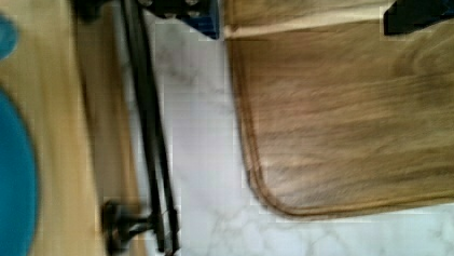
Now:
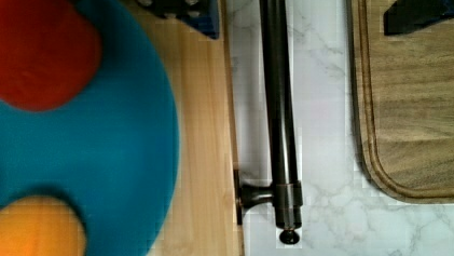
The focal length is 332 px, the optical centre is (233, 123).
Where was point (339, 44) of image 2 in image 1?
[226, 86]
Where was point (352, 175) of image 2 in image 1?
[246, 200]
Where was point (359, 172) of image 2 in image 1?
[253, 196]
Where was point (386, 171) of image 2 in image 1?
[272, 193]
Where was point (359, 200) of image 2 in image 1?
[254, 221]
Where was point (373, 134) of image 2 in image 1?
[257, 162]
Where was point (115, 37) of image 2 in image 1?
out of view
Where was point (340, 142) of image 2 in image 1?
[233, 171]
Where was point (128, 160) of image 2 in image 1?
out of view
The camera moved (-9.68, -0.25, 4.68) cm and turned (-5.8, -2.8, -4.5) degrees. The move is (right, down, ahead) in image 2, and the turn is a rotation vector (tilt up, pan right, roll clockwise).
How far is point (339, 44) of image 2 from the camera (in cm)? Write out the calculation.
Same point in image 1: (226, 86)
Lens distortion: small
Corrected for the turn = (226, 86) rotated by (5.8, 2.8, 4.5) degrees = (247, 52)
Shift in x = 247 - 339 = -92 px
Pixels from centre = 247 - 233 = 14 px
Depth = (focal length * move right - pixels from centre * move ahead) / shift = (332 * (-9.68) - 14 * 4.68) / (-92) = (-3213.76 - 65.52) / (-92) = -3279.28 / (-92) = 35.6 cm
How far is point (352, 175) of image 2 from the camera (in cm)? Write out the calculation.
Same point in image 1: (246, 200)
Lens distortion: small
Corrected for the turn = (246, 200) rotated by (5.8, 2.8, 4.5) degrees = (257, 167)
Shift in x = 257 - 352 = -95 px
Pixels from centre = 257 - 233 = 24 px
Depth = (focal length * move right - pixels from centre * move ahead) / shift = (332 * (-9.68) - 24 * 4.68) / (-95) = (-3213.76 - 112.32) / (-95) = -3326.08 / (-95) = 35.0 cm
